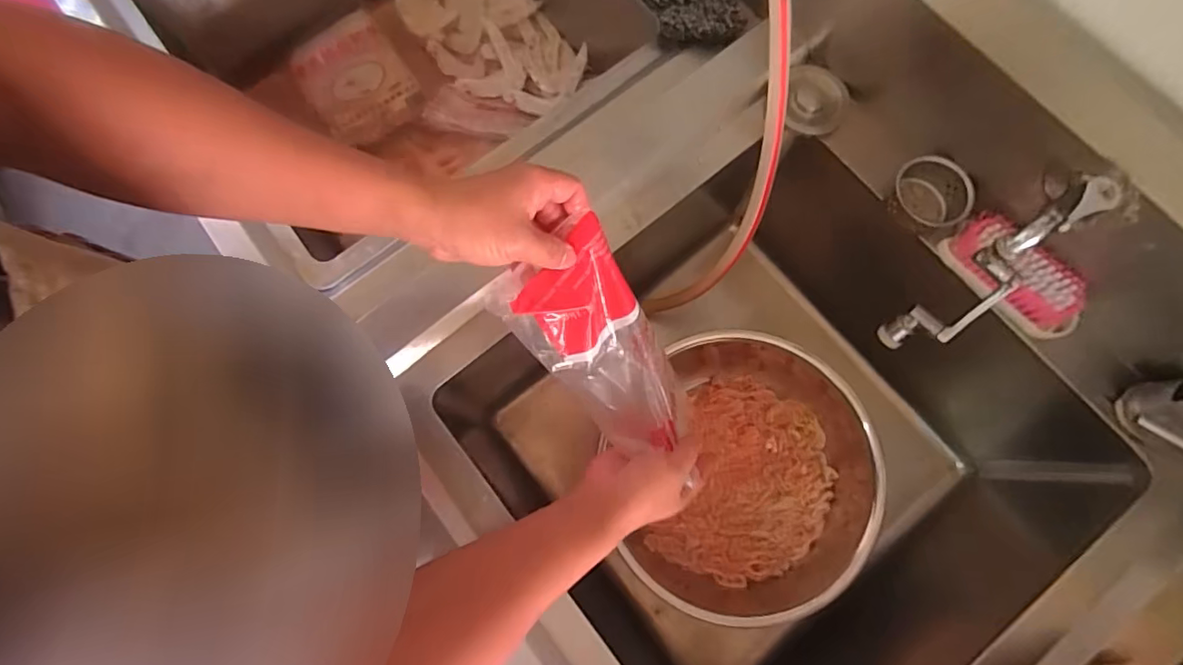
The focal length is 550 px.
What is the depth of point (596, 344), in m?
0.45
